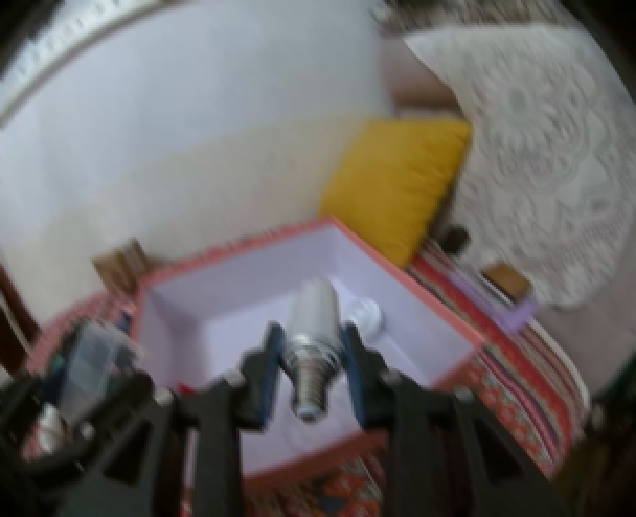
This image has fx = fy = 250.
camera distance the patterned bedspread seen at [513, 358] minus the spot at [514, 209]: -6.4 centimetres
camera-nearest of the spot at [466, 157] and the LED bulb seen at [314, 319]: The LED bulb seen at [314, 319]
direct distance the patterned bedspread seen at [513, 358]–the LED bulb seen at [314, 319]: 36.0 centimetres
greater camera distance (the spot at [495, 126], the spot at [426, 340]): The spot at [495, 126]
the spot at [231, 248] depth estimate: 37.4 centimetres
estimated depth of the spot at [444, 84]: 38.4 centimetres
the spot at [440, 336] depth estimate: 22.4 centimetres
